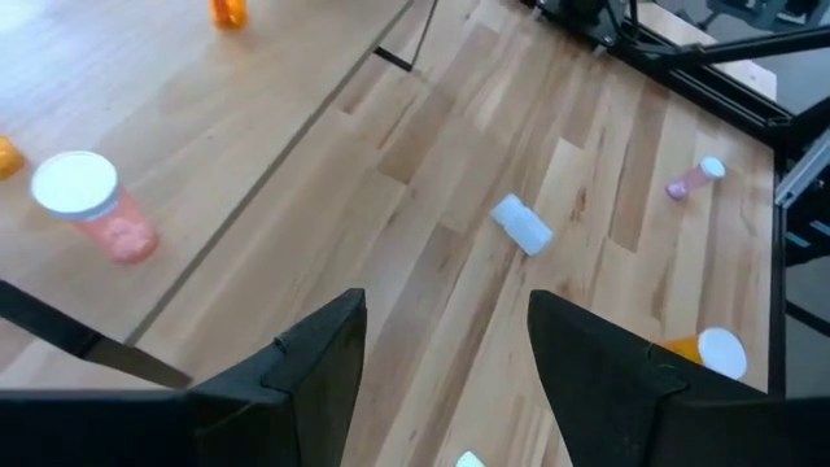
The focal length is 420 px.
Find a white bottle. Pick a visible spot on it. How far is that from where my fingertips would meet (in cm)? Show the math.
Where the fingertips would meet: pixel (457, 311), depth ≈ 11.0 cm
White bottle: pixel (521, 223), depth ≈ 42.4 cm
Ahead = object depth - fingertip depth = 42.4 - 11.0 = 31.4 cm
Right of the fingertips ≈ 9.5 cm
Down from the fingertips ≈ -3.3 cm
Total distance = √(ahead² + right² + down²) = √(31.4² + 9.5² + (-3.3)²) = 33.0 cm
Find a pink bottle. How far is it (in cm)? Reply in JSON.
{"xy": [96, 206], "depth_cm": 15.4}
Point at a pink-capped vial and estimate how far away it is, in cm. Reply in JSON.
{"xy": [695, 180], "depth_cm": 50.2}
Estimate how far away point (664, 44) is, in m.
0.605
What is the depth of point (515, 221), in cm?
42.7
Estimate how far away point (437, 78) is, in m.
0.508
